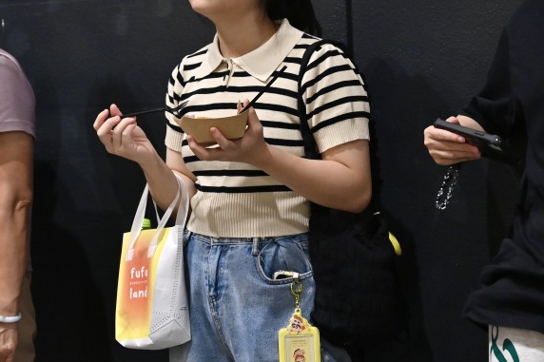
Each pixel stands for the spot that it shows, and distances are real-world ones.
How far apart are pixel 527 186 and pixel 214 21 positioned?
79 cm

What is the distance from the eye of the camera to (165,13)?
280 cm

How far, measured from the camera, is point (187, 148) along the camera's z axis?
2.33m

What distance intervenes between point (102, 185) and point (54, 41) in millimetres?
466

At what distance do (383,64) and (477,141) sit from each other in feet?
1.83

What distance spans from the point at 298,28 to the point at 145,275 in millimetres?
687

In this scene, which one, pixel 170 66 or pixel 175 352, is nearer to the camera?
pixel 175 352

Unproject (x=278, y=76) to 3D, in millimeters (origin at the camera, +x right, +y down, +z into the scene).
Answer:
(14, -235, 2201)

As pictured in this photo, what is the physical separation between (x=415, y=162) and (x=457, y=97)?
0.20m

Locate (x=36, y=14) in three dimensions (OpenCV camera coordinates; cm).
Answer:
(-72, -51, 296)

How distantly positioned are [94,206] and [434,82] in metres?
1.08

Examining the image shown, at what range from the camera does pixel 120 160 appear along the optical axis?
290cm

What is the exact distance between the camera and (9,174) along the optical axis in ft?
8.13

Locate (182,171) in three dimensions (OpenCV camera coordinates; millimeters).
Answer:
(-223, -23, 2432)

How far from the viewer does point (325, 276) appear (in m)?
2.17

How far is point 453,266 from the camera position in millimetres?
2559

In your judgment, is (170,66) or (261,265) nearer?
(261,265)

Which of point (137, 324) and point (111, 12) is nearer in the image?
point (137, 324)

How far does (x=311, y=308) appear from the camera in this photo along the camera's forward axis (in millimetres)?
2184

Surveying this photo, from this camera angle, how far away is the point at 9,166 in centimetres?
248

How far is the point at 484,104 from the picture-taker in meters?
2.23
